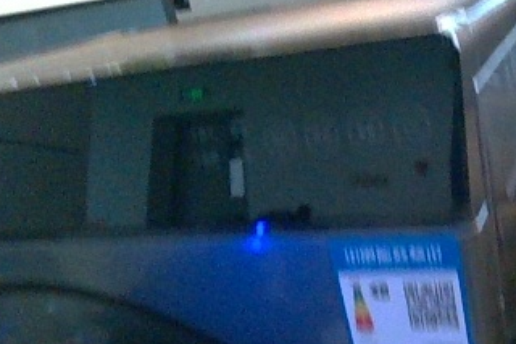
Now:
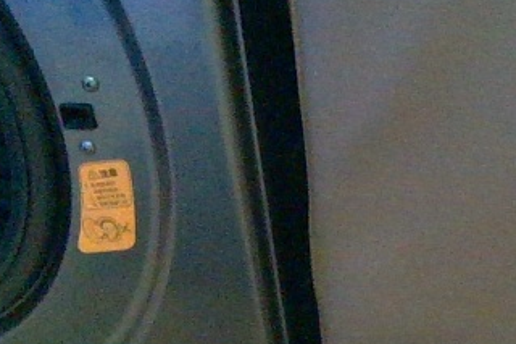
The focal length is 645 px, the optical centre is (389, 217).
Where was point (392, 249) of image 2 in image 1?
out of view
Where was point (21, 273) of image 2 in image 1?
out of view
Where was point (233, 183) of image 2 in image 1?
out of view
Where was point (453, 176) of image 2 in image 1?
out of view
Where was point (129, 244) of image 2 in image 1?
out of view
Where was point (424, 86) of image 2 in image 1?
out of view
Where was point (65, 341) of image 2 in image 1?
out of view
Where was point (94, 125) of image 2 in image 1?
out of view
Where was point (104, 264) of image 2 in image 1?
out of view
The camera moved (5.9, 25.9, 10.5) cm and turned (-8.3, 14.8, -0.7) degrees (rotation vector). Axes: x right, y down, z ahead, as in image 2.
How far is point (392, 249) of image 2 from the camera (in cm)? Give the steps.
Match in image 1: out of view, so can't triangulate
Depth by eye ~ 41.2 cm
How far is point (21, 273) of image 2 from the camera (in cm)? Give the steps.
Match in image 1: out of view, so can't triangulate
Depth by eye ~ 42.1 cm
